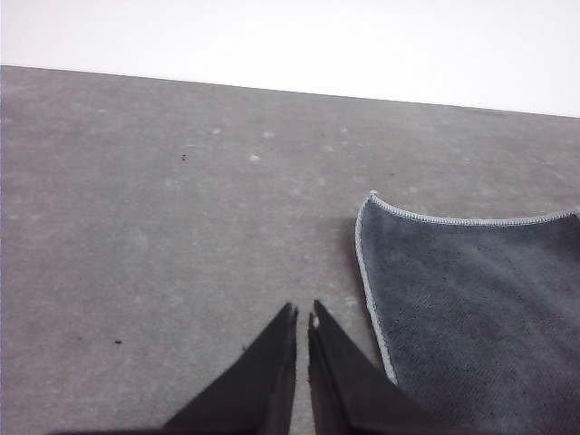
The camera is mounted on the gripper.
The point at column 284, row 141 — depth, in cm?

52.9

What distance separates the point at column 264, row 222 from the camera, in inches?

14.5

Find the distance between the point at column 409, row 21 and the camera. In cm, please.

66.8

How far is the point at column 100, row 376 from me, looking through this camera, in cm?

22.5

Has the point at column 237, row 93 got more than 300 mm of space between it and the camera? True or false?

True

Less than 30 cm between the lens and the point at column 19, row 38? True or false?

False

